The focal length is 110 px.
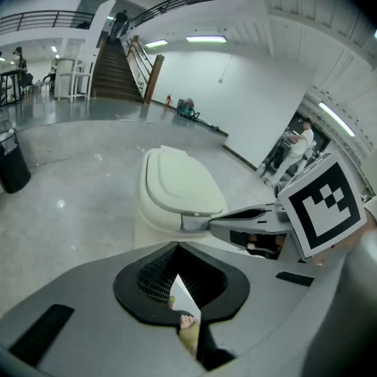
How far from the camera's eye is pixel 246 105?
2088mm

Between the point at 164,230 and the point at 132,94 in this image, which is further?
the point at 132,94

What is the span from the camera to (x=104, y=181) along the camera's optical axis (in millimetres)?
592

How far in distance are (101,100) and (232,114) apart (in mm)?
2741

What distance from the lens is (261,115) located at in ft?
6.556

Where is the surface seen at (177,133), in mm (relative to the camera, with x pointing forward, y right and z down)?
(1322, -124, -697)

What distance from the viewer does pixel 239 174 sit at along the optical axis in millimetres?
1759

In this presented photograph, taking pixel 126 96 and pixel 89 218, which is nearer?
pixel 89 218

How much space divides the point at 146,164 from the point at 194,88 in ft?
11.896

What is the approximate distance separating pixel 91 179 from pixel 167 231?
70.7 centimetres

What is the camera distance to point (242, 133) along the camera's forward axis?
2377mm

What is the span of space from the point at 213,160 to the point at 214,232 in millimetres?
1662

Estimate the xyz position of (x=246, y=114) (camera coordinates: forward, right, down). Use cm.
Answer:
(217.3, 136.2, -167.5)

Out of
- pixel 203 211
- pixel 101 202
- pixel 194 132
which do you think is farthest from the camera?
pixel 194 132

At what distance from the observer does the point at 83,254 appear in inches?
11.75

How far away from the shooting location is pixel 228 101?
2258 mm

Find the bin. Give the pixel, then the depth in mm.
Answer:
(179, 184), 231 mm

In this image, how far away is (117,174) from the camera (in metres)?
0.685
